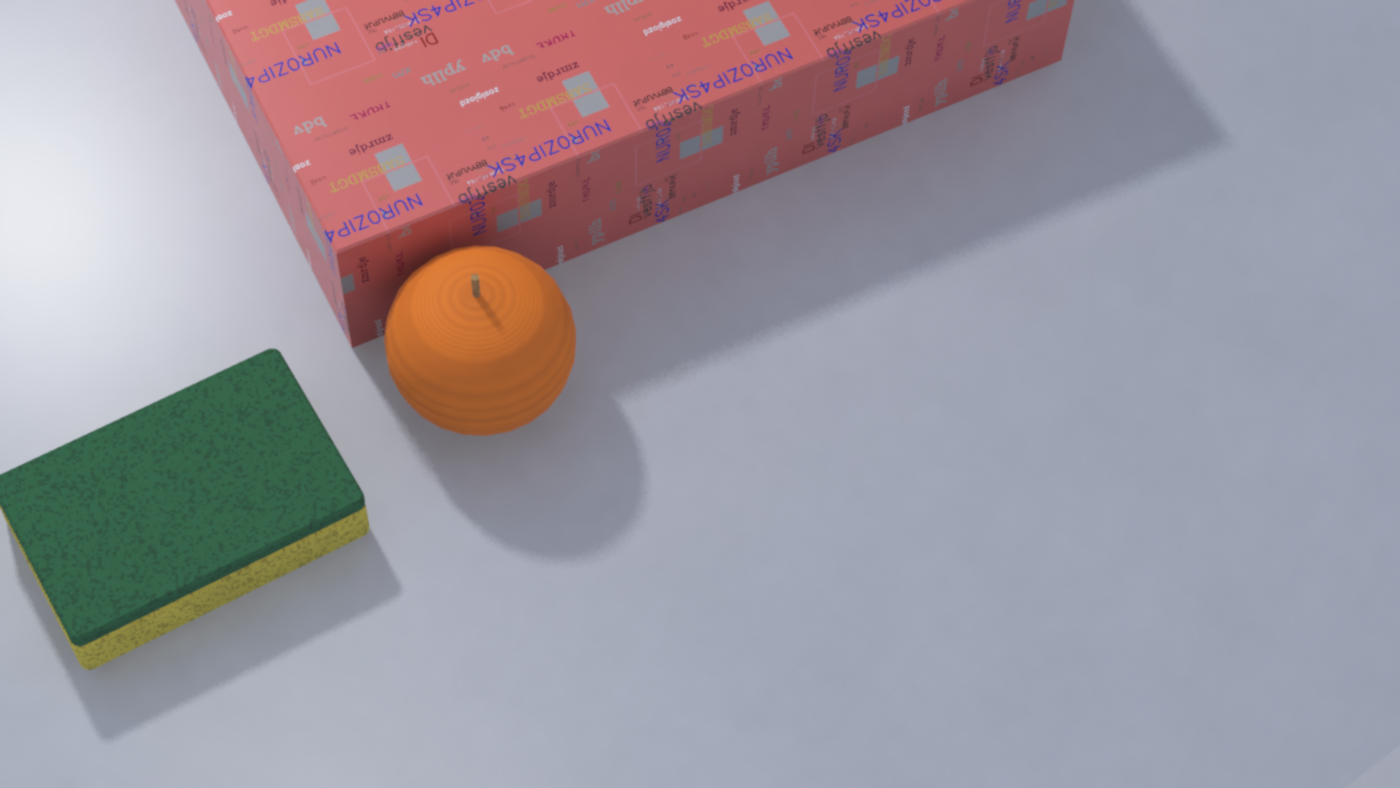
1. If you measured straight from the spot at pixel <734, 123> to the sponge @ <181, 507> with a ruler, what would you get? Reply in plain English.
Straight-line distance, the spot at pixel <734, 123> to the sponge @ <181, 507>: 21.9 cm.
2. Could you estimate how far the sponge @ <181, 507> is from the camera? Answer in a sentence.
The camera is separated from the sponge @ <181, 507> by 87.8 cm.
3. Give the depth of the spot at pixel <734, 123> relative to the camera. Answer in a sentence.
In camera coordinates, the spot at pixel <734, 123> has a depth of 93.2 cm.
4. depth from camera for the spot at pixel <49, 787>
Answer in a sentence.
The spot at pixel <49, 787> sits 85.7 cm from the camera.
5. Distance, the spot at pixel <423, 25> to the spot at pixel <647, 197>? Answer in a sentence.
The real-world distance between the spot at pixel <423, 25> and the spot at pixel <647, 197> is approximately 9.3 cm.
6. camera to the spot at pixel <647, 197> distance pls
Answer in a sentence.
The spot at pixel <647, 197> has a depth from the camera of 94.4 cm.
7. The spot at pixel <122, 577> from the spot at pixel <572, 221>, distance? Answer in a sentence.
The real-world distance between the spot at pixel <122, 577> and the spot at pixel <572, 221> is approximately 18.8 cm.
